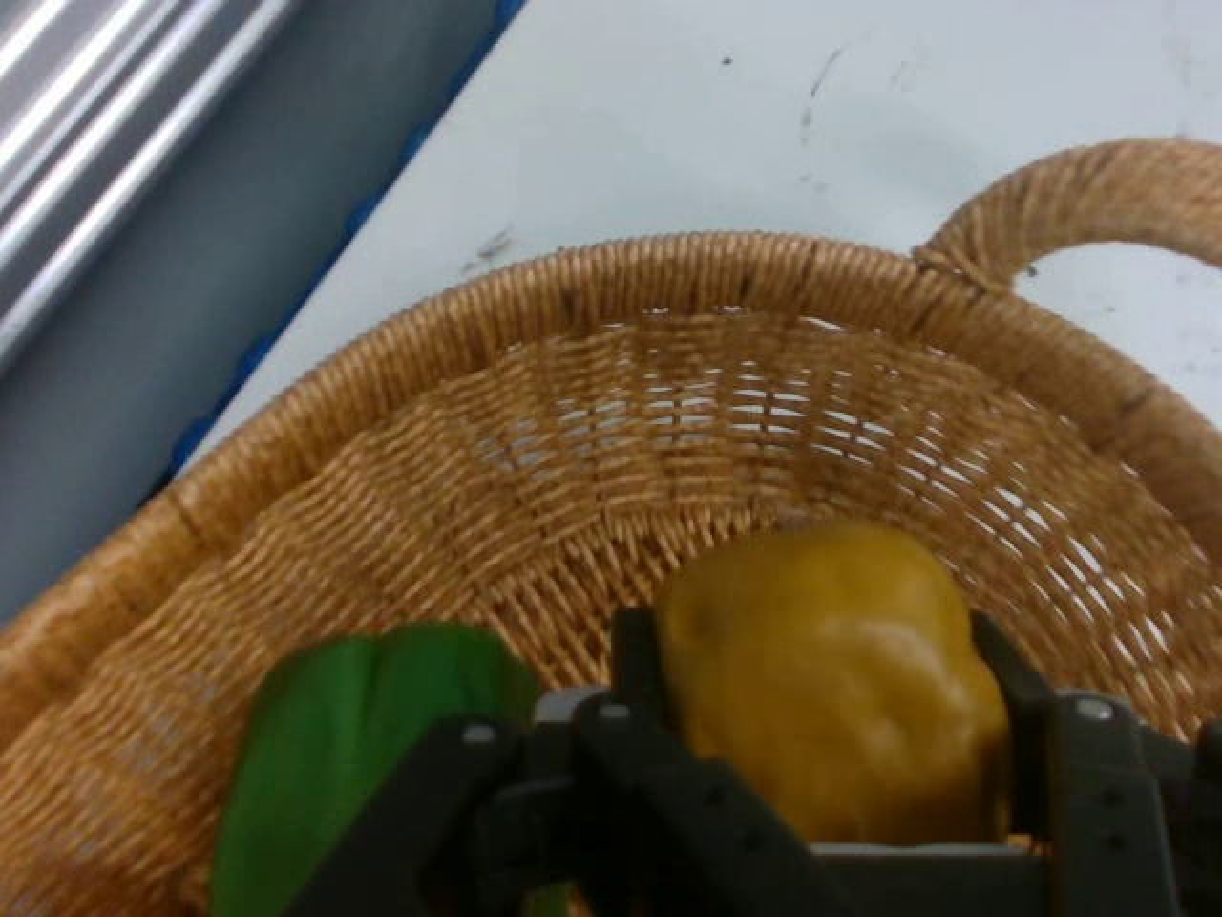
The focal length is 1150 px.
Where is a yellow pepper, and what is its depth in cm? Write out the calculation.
Location: (825, 669)
Endpoints: (672, 703), (991, 674)
Apparent size = √((991 − 672)² + (703 − 674)²) = 320 px
Real size ≈ 4.2 cm
Depth = focal length × real size / apparent size = 1150 × 4.2 / 320 = 15.1 cm
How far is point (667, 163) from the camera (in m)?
0.351
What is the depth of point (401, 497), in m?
0.285
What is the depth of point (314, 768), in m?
0.233
